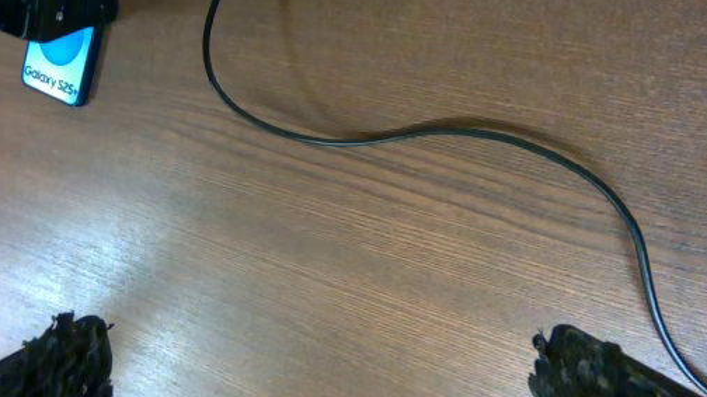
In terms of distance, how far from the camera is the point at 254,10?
1.030 feet

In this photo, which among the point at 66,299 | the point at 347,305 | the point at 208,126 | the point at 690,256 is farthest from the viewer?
the point at 66,299

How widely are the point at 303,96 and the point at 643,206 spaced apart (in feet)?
0.69

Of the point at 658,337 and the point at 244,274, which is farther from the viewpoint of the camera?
the point at 244,274

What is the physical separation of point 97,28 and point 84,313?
0.24m

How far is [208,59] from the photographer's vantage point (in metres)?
0.32

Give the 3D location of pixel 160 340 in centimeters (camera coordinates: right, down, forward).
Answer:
(-15.7, 11.5, 36.7)

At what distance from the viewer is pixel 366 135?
296 mm

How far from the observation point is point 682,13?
23.6cm

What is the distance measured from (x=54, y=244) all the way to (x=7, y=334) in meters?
0.12

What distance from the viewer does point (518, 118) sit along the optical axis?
0.872 feet

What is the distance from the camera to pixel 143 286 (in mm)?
368

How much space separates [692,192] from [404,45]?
0.17 meters

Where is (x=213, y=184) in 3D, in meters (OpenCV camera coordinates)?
(-0.105, -0.011, 0.337)

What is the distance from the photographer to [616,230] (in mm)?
256

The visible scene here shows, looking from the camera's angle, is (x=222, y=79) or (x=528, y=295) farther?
(x=222, y=79)

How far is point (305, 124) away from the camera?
30.9 centimetres

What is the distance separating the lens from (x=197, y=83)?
33.4 centimetres

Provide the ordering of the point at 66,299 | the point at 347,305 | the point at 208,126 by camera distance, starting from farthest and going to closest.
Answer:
the point at 66,299 > the point at 208,126 > the point at 347,305

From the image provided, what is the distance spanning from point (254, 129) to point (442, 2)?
0.15 meters

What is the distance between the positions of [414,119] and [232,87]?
0.14 metres

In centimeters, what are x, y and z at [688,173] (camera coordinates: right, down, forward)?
(17.3, -1.3, 24.3)

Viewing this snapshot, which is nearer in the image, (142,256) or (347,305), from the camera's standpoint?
(347,305)
